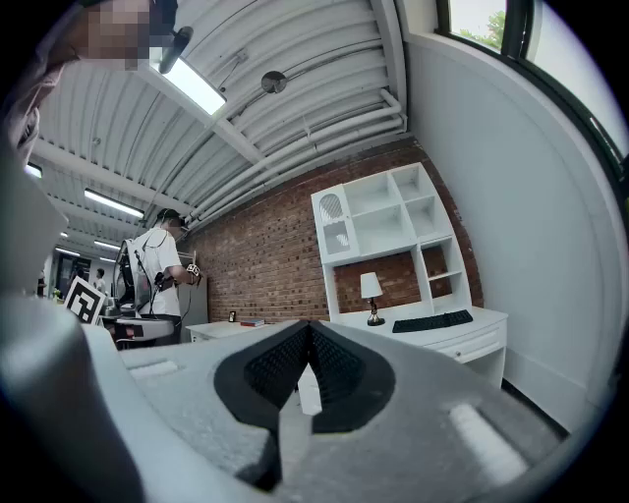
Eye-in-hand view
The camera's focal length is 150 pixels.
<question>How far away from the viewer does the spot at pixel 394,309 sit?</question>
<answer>Estimated at 1.1 m.</answer>
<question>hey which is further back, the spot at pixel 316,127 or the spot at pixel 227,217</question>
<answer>The spot at pixel 227,217, it's more distant.</answer>
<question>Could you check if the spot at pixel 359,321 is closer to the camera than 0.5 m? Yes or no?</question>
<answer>no</answer>
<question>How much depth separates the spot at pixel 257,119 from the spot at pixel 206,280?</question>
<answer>About 0.9 m further away.</answer>
